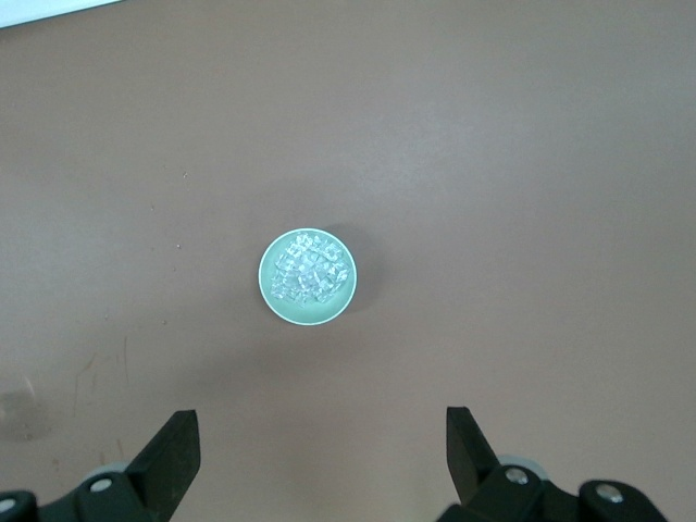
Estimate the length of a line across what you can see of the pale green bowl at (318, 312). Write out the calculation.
Actual size ≈ 13.4 cm
Opposite edges: (259, 276), (356, 276)
Apparent size = 356 − 259 = 97 px
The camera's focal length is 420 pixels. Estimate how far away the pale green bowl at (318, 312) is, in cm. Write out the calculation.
Depth = focal length × actual size / apparent size = 420 × 13.4 / 97 = 58.0 cm
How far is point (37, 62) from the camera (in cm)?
59.6
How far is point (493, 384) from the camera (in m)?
0.64
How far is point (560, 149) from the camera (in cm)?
60.0
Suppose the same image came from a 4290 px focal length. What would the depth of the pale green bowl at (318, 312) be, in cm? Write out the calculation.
Depth = focal length × actual size / apparent size = 4290 × 13.4 / 97 = 592.6 cm
